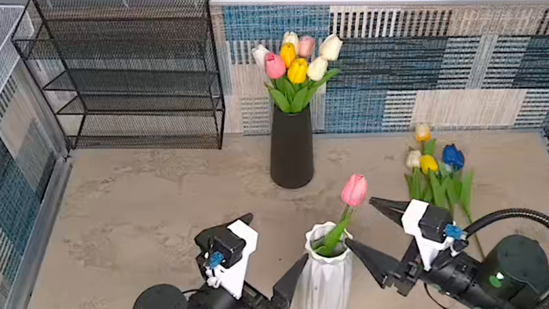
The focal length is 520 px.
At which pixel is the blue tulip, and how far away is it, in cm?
(452, 156), 113.6 cm
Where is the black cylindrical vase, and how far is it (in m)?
(291, 156), 1.124 m
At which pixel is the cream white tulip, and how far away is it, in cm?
(331, 45), 93.1 cm
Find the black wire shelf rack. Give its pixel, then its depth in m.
(119, 72), 1.131 m
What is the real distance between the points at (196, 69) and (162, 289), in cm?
70.0
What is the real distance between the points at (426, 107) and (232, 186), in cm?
50.3
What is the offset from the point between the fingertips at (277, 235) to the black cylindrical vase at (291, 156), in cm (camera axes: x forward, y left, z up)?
43.6, -1.9, 13.1
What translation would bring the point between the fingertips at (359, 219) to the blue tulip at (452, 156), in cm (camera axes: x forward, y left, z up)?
45.2, -26.6, 11.1
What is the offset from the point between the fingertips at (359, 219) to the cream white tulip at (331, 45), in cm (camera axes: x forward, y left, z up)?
24.8, 1.7, 29.9
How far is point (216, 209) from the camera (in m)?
1.108
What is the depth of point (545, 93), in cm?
121.0
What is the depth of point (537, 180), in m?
1.155
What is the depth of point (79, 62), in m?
1.111
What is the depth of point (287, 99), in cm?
97.4
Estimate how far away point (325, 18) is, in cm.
105.2
